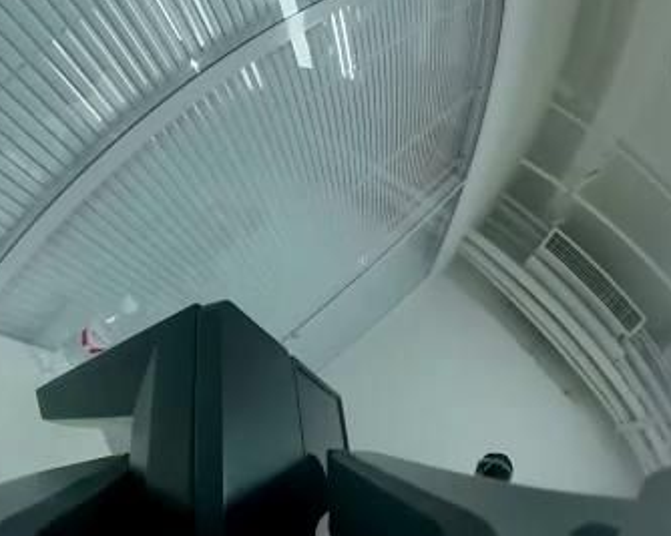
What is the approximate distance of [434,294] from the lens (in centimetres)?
271.6

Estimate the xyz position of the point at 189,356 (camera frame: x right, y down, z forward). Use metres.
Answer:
(-0.046, 0.029, 0.087)

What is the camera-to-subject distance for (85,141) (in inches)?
12.96

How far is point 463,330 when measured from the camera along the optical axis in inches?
102.46

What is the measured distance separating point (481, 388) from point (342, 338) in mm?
1287

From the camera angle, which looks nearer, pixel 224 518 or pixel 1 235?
pixel 224 518

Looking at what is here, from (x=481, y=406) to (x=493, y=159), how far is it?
177.4 cm

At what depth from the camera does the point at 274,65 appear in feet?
1.65

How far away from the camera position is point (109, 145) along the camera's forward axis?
338mm

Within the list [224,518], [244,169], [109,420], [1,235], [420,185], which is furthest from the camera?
[420,185]

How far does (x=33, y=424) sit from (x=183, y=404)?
0.48 metres

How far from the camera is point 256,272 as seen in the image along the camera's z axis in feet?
2.82

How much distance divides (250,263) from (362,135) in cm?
46.4

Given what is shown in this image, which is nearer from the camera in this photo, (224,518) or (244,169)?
(224,518)

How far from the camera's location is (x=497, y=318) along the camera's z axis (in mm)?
2708

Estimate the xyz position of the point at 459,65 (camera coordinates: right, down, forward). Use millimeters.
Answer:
(444, -668, 970)

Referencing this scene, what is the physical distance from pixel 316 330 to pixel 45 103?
1.43 meters

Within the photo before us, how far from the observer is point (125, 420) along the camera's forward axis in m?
0.09

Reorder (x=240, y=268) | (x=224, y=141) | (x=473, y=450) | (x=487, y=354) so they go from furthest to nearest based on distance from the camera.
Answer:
(x=487, y=354)
(x=473, y=450)
(x=240, y=268)
(x=224, y=141)

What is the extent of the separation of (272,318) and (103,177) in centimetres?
84.4

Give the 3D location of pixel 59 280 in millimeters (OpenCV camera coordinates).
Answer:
(-490, 7, 397)

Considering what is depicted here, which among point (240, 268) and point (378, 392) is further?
point (378, 392)

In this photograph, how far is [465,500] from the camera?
0.07 meters
